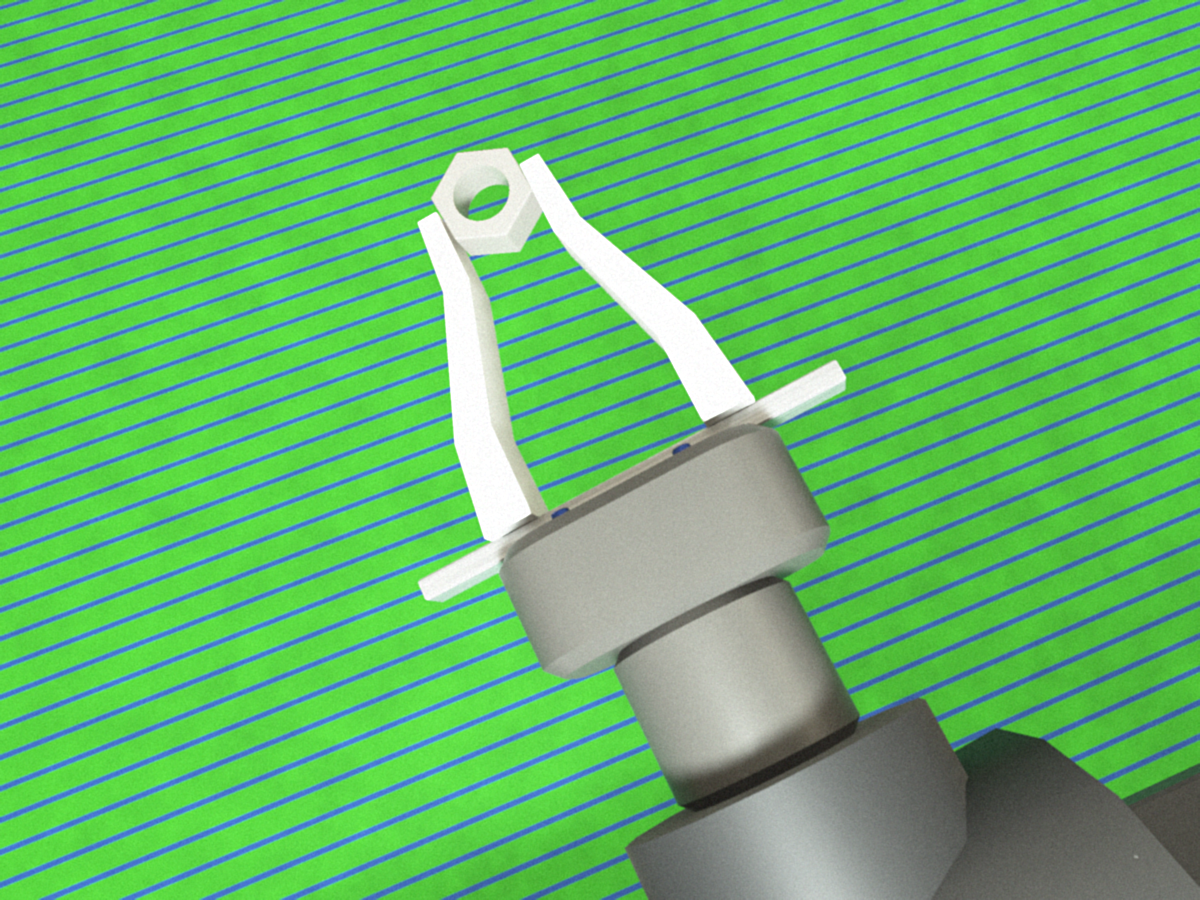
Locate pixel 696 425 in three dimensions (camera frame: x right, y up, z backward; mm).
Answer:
(114, 29, -1336)

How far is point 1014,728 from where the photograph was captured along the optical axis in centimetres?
122.4

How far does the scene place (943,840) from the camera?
24.1 cm

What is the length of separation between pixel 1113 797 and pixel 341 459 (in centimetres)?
115.2

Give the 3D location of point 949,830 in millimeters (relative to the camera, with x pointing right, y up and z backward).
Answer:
(75, -82, -243)

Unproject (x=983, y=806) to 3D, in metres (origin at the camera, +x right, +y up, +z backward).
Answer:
(0.085, -0.079, -0.250)

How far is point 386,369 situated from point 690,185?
1.485 feet

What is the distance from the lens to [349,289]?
1388mm

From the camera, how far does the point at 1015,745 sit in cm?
26.6

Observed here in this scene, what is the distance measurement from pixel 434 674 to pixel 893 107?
93.5 cm

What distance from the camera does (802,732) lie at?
0.257 metres

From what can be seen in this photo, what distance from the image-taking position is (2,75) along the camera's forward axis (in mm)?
1485

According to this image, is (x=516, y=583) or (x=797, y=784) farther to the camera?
(x=516, y=583)

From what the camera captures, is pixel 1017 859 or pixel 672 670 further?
pixel 672 670

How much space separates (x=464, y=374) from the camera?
0.302 metres

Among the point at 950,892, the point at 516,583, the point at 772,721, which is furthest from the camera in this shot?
the point at 516,583

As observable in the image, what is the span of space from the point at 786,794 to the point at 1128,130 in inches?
58.75

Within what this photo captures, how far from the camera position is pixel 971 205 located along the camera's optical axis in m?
1.443

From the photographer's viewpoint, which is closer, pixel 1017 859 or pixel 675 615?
pixel 1017 859

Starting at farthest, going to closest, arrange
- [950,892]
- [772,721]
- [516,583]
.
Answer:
1. [516,583]
2. [772,721]
3. [950,892]

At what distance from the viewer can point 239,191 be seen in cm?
143.2

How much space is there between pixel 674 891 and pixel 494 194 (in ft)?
4.160

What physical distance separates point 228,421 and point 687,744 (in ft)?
3.816
